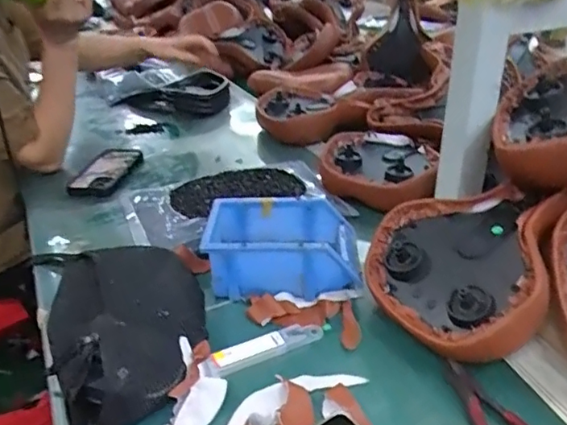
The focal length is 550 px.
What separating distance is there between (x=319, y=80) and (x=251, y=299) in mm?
790

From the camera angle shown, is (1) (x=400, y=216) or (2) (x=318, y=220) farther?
(2) (x=318, y=220)

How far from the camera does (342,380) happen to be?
1.723 ft

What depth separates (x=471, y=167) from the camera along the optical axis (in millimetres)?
690

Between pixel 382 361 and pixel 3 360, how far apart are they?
5.060 feet

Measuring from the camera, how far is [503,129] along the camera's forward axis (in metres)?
0.64

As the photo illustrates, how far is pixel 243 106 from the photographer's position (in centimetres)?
147.2

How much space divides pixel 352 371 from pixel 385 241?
6.19 inches

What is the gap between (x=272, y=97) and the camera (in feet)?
3.91

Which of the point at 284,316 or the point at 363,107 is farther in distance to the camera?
the point at 363,107

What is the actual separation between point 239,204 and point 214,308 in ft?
0.48

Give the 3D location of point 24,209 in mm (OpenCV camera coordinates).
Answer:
(-511, -6, 1067)

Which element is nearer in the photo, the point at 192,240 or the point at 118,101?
the point at 192,240

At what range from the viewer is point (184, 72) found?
1.43 meters

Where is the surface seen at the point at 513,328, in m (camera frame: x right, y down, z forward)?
(0.205, 0.104, 0.499)

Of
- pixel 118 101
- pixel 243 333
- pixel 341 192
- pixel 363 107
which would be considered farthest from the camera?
pixel 118 101

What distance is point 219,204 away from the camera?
700 mm

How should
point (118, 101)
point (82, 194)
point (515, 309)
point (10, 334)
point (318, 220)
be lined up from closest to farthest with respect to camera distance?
point (515, 309) < point (318, 220) < point (82, 194) < point (118, 101) < point (10, 334)

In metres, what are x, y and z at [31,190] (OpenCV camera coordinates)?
(-0.487, -0.043, 1.042)

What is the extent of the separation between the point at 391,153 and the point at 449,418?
0.47 metres

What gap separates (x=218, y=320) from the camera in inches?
24.27

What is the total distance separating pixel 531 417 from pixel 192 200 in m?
0.52

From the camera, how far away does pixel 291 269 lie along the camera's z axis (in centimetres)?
61.8
